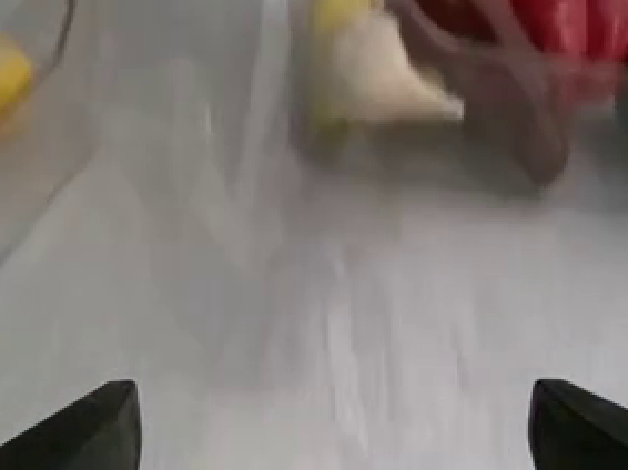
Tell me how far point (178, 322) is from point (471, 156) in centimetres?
17.2

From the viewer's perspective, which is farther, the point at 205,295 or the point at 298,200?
the point at 298,200

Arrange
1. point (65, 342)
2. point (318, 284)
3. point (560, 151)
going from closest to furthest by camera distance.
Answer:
point (65, 342) → point (318, 284) → point (560, 151)

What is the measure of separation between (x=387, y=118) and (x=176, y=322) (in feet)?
0.466

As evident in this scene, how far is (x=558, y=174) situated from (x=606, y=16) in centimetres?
7.8

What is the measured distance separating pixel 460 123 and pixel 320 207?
0.078 meters

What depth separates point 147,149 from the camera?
0.356 m

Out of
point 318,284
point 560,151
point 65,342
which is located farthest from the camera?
point 560,151

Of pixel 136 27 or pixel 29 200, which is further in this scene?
pixel 136 27

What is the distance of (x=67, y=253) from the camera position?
308mm

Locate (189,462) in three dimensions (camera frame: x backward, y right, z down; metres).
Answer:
(-0.259, -0.047, 0.085)

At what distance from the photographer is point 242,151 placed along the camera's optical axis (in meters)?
0.366

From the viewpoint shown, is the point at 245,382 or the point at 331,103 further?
the point at 331,103

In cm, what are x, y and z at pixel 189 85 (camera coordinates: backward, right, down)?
(-39.1, -6.8, -8.0)

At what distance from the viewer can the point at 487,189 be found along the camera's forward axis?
1.240 feet

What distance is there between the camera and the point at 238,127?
0.377m

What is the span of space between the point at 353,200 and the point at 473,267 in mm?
66

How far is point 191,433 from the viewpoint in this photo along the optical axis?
26.7 centimetres

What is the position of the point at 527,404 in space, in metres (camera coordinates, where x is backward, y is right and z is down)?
(-0.300, 0.088, 0.071)

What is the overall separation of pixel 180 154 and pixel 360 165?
91mm

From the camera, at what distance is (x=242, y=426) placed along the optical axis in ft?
0.894

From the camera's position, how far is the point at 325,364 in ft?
0.972

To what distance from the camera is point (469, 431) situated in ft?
0.946
